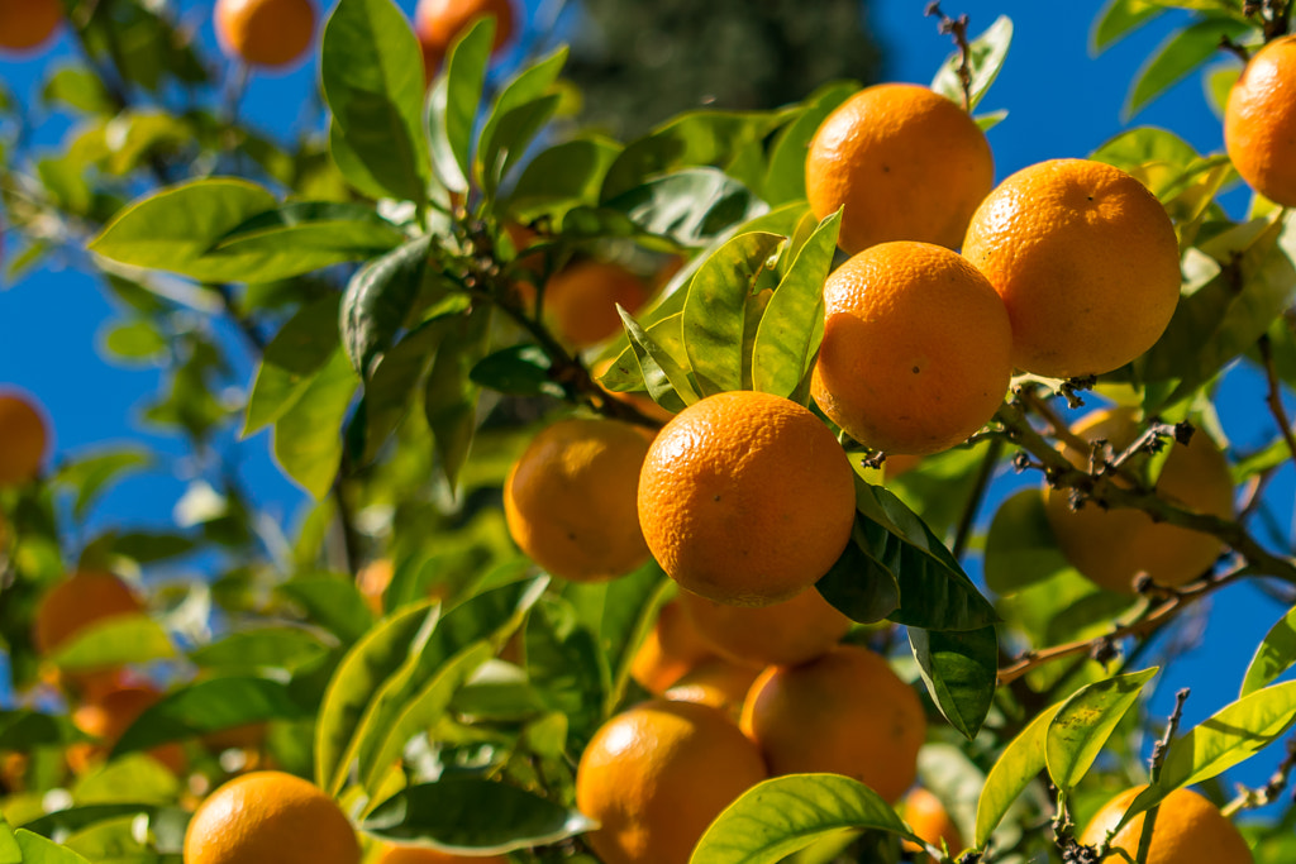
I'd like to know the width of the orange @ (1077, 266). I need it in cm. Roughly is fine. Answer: Around 7 centimeters, I'd say.
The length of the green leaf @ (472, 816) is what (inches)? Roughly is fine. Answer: I'd say 3 inches.
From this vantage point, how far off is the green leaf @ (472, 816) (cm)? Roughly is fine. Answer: Looks like 69 centimeters.
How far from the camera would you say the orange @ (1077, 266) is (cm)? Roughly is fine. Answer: It's 58 centimeters away.
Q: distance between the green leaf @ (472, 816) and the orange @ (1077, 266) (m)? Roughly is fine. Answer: Straight line: 0.31 meters.
